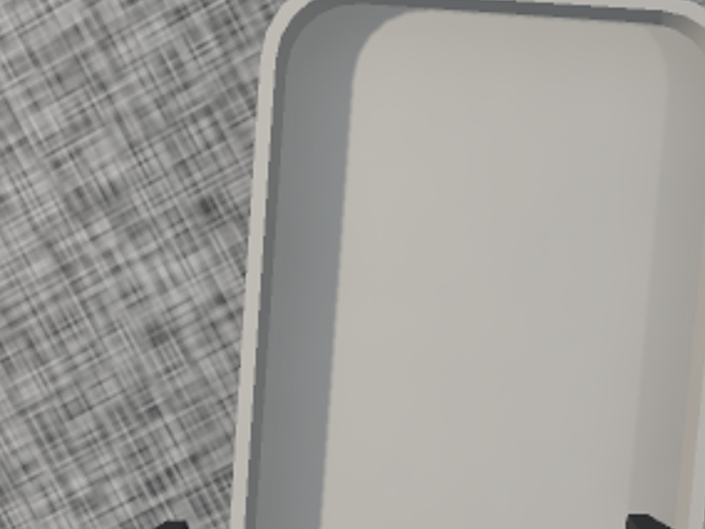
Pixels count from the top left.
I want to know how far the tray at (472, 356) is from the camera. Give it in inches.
It's roughly 14.6 inches from the lens.
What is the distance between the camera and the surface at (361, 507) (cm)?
38.0 centimeters.
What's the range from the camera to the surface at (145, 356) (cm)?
The surface at (145, 356) sits about 39.3 centimeters away.
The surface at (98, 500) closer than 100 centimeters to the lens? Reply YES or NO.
YES
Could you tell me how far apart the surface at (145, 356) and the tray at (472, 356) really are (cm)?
Roughly 14.2 centimeters in a straight line.
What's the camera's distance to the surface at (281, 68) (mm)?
About 369 millimeters.
